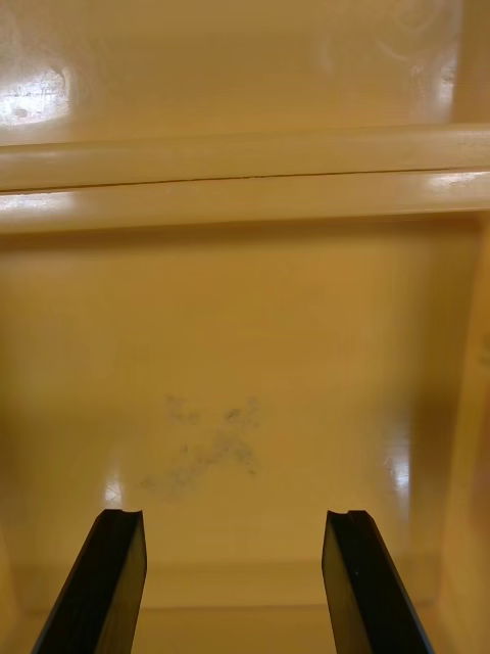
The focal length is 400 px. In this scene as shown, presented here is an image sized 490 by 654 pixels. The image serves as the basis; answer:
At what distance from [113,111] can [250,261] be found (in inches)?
3.99

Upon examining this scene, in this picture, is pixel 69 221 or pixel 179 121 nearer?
pixel 69 221

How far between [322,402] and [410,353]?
5.9 cm

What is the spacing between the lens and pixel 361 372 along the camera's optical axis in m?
0.239

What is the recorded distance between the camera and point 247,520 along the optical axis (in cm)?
26.8

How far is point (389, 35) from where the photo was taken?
7.49 inches

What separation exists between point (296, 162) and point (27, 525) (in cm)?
28.2

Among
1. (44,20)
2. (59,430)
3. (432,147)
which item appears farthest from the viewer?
(59,430)

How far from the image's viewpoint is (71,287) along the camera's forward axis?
22.4cm

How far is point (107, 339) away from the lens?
0.765 feet

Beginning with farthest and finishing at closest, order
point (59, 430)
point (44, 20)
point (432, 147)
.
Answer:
point (59, 430) → point (44, 20) → point (432, 147)

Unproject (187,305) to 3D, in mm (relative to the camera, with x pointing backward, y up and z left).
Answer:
(-227, 12, 28)

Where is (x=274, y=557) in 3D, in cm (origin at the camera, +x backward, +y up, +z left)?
(-27.7, -16.0, -2.6)

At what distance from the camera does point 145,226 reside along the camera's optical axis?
0.159m

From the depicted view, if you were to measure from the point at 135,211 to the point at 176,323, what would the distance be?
0.291 feet

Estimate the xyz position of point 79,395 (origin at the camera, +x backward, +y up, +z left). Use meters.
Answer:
(-0.243, -0.042, 0.095)

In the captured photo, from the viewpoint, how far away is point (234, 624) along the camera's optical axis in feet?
0.920

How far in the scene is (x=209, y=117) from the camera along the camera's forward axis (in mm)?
200

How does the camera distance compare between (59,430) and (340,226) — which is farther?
(59,430)

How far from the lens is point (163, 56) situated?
0.631 ft

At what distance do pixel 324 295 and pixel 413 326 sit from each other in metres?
0.056

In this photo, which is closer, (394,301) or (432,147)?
(432,147)

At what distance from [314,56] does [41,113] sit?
0.451 ft
